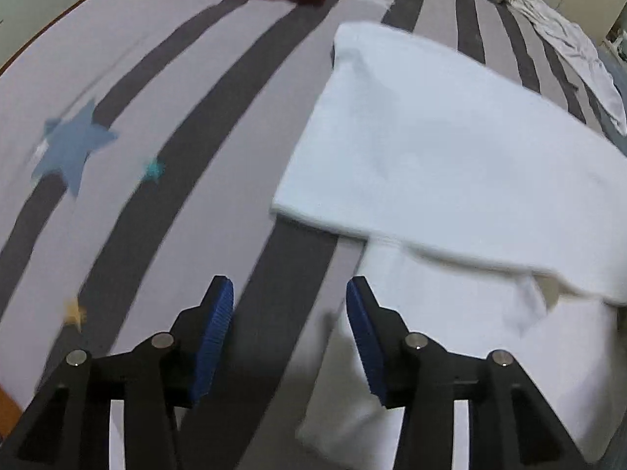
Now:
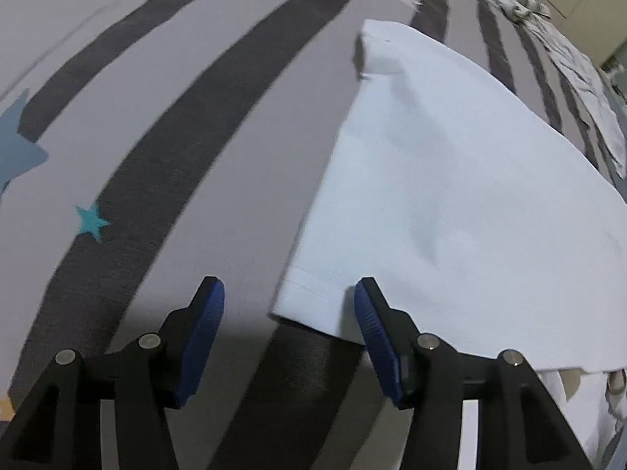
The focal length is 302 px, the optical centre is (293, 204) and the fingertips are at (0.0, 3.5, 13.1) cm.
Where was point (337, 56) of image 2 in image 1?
[319, 55]
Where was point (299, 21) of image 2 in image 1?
[287, 35]
